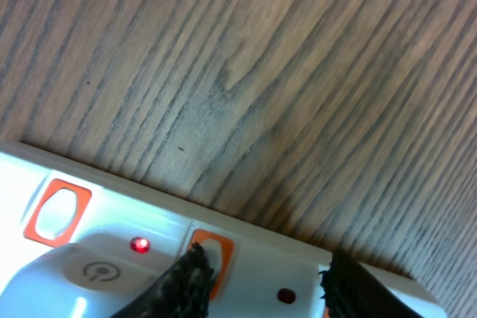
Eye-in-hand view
offset fingertips→the small red light at (x=139, y=243), gripper frame, all three axes
left: 4.7 centimetres / up: 0.2 centimetres / forward: 0.6 centimetres

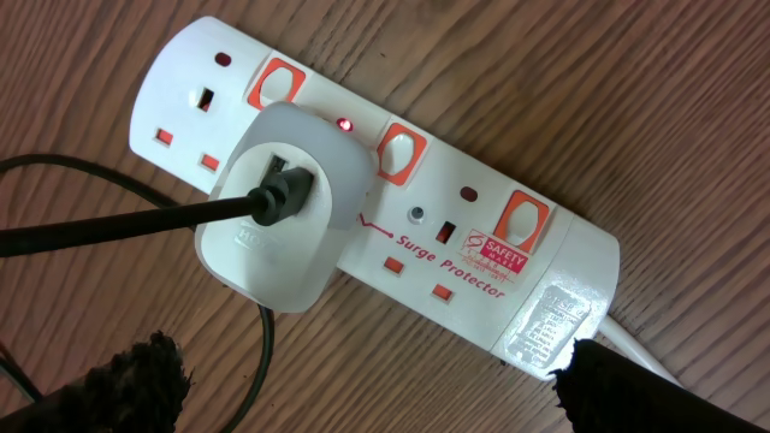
offset fingertips→the white plug at (x=273, y=262), gripper frame, all three axes
left: 3.5 centimetres / up: 0.4 centimetres / forward: 3.8 centimetres

